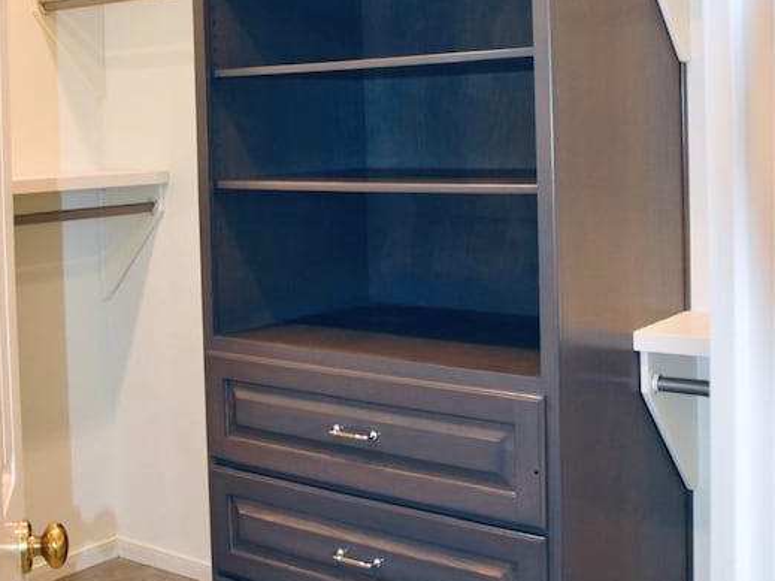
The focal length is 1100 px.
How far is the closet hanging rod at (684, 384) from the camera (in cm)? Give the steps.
Edges: (652, 382), (709, 389)
Real size ≈ 11.1 cm
Apparent size = sqrt((709 - 652)^2 + (389 - 382)^2) = 57 px
Depth = focal length * real size / apparent size = 1100 * 11.1 / 57 = 214.2 cm
